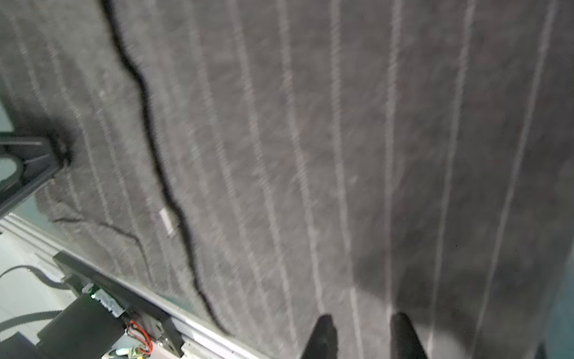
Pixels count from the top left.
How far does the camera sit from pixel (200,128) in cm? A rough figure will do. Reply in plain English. The depth is 11 centimetres.
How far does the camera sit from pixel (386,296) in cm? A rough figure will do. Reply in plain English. The depth is 11 centimetres.
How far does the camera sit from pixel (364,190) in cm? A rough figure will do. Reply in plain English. The depth is 9 centimetres.
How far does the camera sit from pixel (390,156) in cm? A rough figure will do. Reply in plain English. The depth is 8 centimetres.
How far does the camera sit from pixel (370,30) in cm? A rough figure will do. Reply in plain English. The depth is 6 centimetres.
